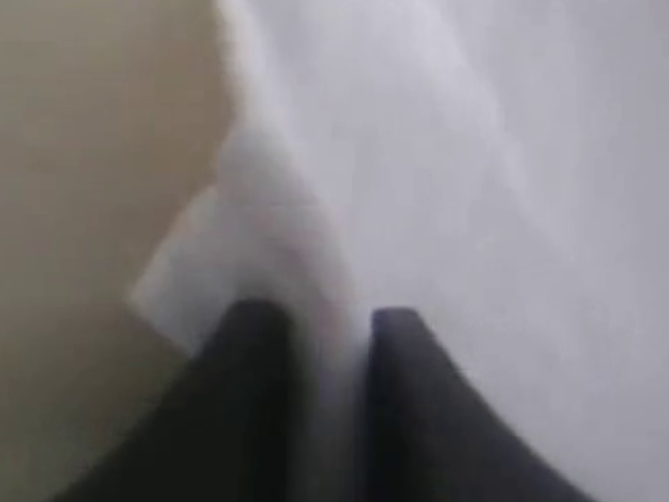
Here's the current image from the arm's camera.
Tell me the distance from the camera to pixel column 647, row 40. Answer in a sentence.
Pixel column 647, row 40 is at a depth of 178 mm.
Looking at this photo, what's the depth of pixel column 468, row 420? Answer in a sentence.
Judging by eye, pixel column 468, row 420 is 91 mm from the camera.
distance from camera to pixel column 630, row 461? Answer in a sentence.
In this image, the depth of pixel column 630, row 461 is roughly 167 mm.
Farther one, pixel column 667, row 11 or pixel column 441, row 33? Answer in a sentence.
Comparing pixel column 441, row 33 and pixel column 667, row 11, the more distant object is pixel column 667, row 11.
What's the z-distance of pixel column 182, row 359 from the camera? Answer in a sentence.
Pixel column 182, row 359 lies at roughly 130 mm from the camera.
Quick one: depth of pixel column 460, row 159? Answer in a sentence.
Along the camera's viewing axis, pixel column 460, row 159 is 155 mm out.
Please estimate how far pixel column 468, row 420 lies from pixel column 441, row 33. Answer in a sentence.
Measured in 3D, the distance from pixel column 468, row 420 to pixel column 441, row 33 is 82 mm.
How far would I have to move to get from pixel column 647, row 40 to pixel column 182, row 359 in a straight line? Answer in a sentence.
Measured in 3D, the distance from pixel column 647, row 40 to pixel column 182, row 359 is 102 mm.
